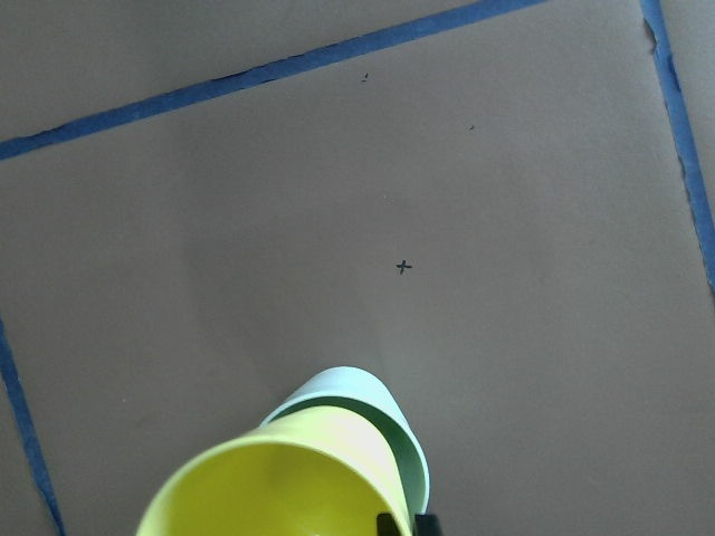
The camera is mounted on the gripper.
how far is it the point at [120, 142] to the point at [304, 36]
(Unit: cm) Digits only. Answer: 11.8
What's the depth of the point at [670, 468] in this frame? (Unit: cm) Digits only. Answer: 29.2
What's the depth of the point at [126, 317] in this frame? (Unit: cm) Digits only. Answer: 29.4
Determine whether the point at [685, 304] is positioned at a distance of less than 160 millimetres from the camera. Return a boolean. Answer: False
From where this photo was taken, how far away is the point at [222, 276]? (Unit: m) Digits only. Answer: 0.292
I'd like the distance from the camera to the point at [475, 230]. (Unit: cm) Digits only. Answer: 28.7
